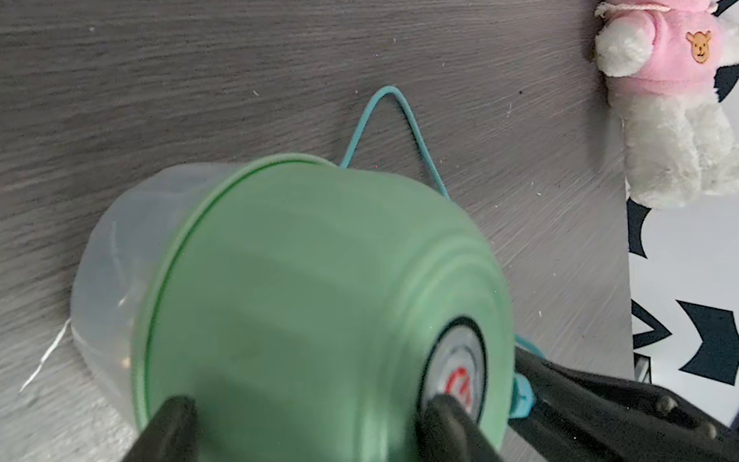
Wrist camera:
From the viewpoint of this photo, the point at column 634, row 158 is 21.5 inches away.
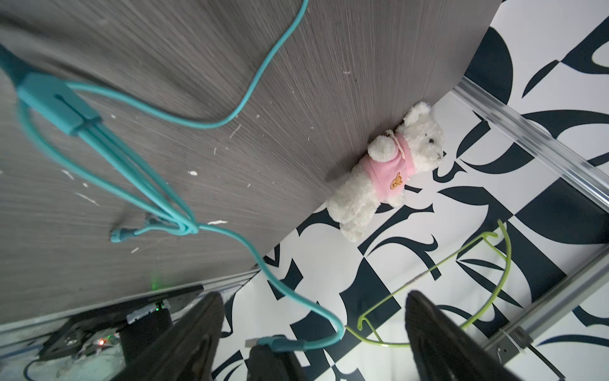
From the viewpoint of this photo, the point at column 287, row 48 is 6.8 inches away.
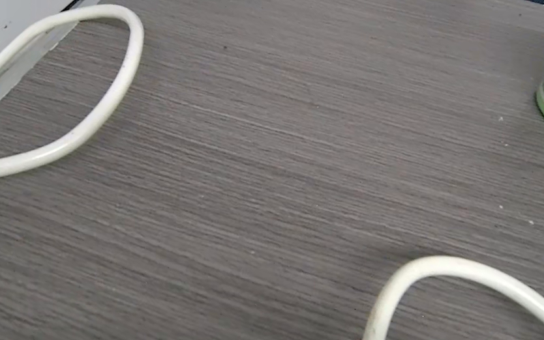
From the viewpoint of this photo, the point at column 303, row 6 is 13.1 inches away.
